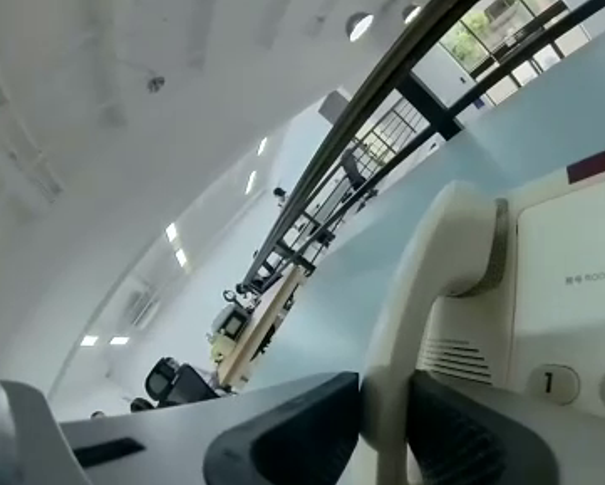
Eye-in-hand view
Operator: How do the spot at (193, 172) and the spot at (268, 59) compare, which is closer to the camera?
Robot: the spot at (193, 172)
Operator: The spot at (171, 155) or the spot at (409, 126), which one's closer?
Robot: the spot at (171, 155)
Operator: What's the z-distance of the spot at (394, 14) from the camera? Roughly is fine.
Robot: about 504 cm
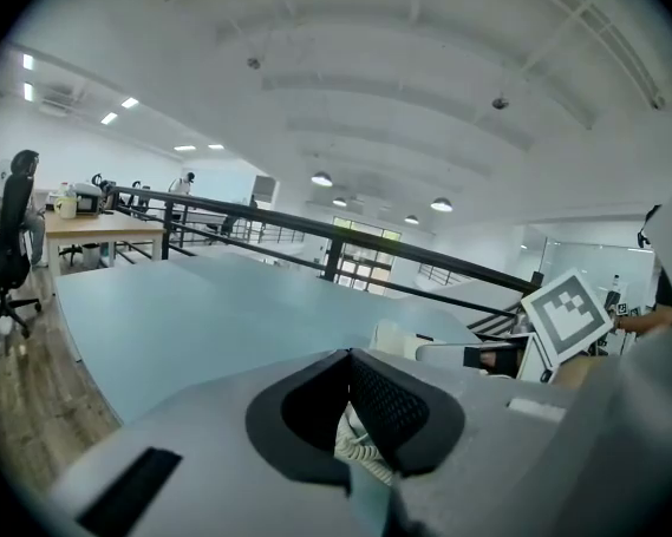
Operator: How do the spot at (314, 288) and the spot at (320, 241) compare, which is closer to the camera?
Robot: the spot at (314, 288)
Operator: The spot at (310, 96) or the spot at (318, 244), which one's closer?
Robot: the spot at (310, 96)
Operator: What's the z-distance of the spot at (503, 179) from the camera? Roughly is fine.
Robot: about 308 cm
